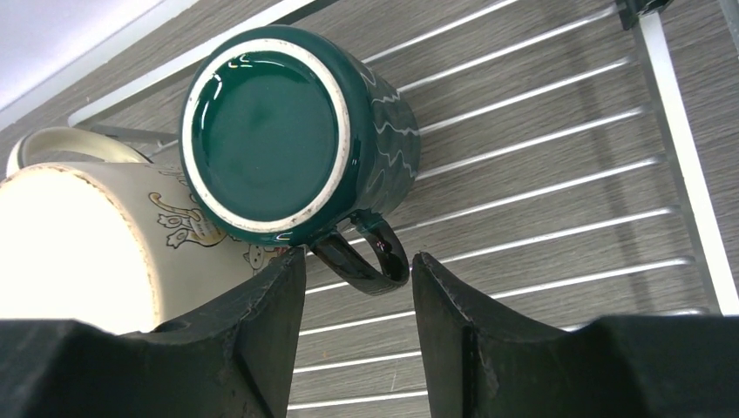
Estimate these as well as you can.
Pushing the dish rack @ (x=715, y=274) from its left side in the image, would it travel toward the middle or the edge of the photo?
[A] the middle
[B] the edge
[B] the edge
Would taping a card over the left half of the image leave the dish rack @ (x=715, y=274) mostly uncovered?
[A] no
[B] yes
[B] yes
